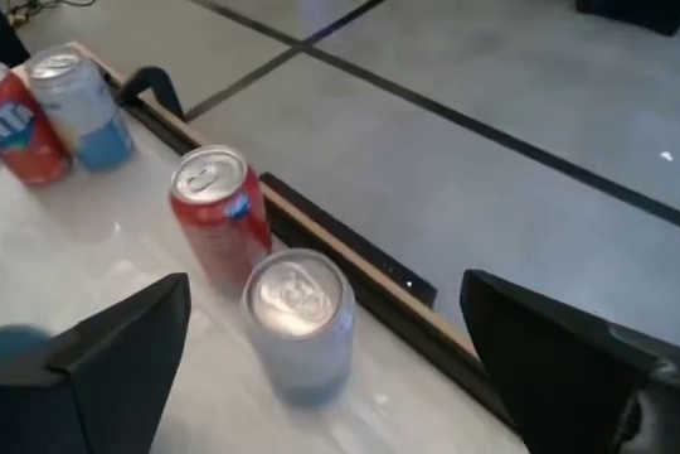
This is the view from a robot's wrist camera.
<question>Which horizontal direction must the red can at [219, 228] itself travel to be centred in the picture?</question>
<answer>Right.</answer>
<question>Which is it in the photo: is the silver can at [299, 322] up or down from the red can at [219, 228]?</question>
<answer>Down.</answer>
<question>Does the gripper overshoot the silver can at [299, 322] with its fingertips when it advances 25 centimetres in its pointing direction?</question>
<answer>Yes.</answer>
